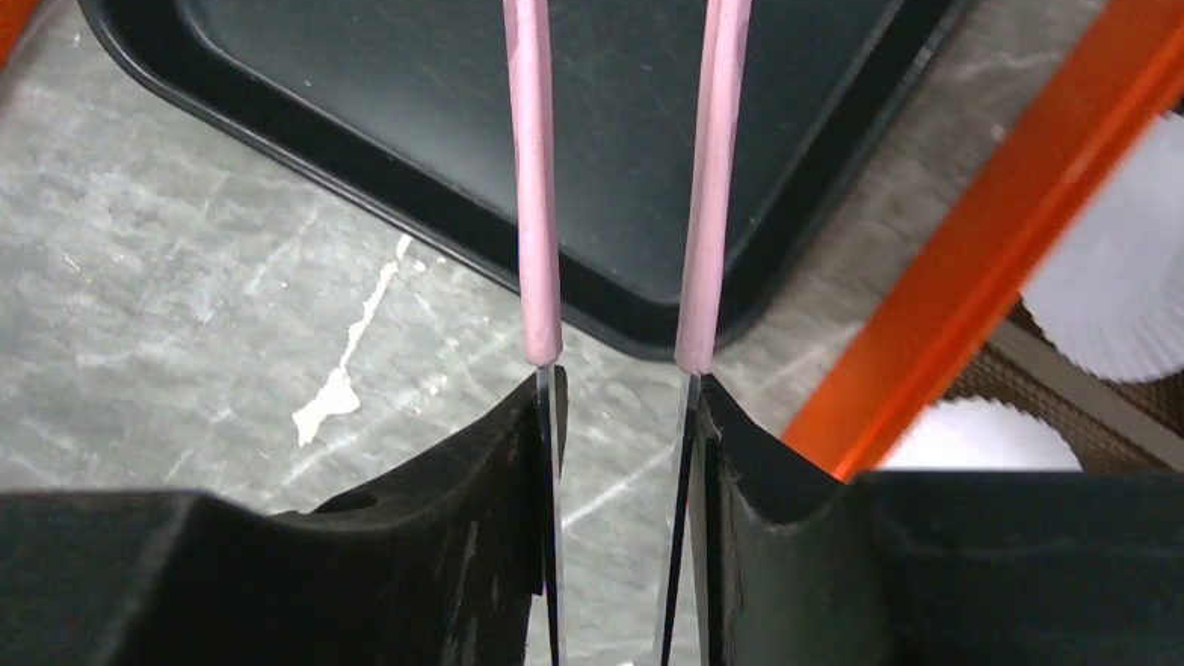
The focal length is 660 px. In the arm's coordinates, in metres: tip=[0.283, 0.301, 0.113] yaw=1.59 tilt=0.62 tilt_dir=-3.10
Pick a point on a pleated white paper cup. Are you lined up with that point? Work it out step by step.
Pleated white paper cup: pixel (1154, 281)
Going straight down, the gripper lands at: (641, 283)
Offset right in the picture ~ 0.188 m
Offset up in the picture ~ 0.002 m
Picture right, in the arm's axes = (cos(yaw), sin(yaw)) = (cos(1.59), sin(1.59)) = (-0.019, 1.000)
Picture up, in the arm's axes = (-sin(yaw), cos(yaw)) = (-1.000, -0.019)
Move = offset right * picture right + offset up * picture up = 0.188 * (-0.019, 1.000) + 0.002 * (-1.000, -0.019) = (-0.006, 0.188) m
Goal = tip + move = (0.283, 0.301) + (-0.006, 0.188) = (0.277, 0.489) m
Length of the move = sqrt((-0.006)**2 + 0.188**2) = 0.188 m
Lined up (within 0.02 m)? 0.188 >= 0.02, so no
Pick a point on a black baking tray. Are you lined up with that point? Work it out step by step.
Black baking tray: pixel (317, 43)
Going straight down, the gripper lands at: (641, 283)
Offset right in the picture ~ -0.109 m
Offset up in the picture ~ 0.084 m
Picture right, in the arm's axes = (cos(yaw), sin(yaw)) = (cos(1.59), sin(1.59)) = (-0.019, 1.000)
Picture up, in the arm's axes = (-sin(yaw), cos(yaw)) = (-1.000, -0.019)
Move = offset right * picture right + offset up * picture up = -0.109 * (-0.019, 1.000) + 0.084 * (-1.000, -0.019) = (-0.082, -0.111) m
Goal = tip + move = (0.283, 0.301) + (-0.082, -0.111) = (0.201, 0.190) m
Length of the move = sqrt((-0.082)**2 + (-0.111)**2) = 0.138 m
Lined up (within 0.02 m)? 0.138 >= 0.02, so no
